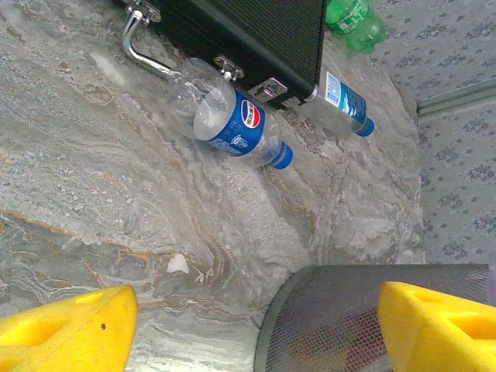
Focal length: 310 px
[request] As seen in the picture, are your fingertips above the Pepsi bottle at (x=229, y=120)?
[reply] no
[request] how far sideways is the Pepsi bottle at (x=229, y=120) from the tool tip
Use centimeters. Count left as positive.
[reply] +2.3
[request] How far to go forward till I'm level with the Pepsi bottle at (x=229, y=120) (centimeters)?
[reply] 19.1
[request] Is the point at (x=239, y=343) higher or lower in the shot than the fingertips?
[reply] lower
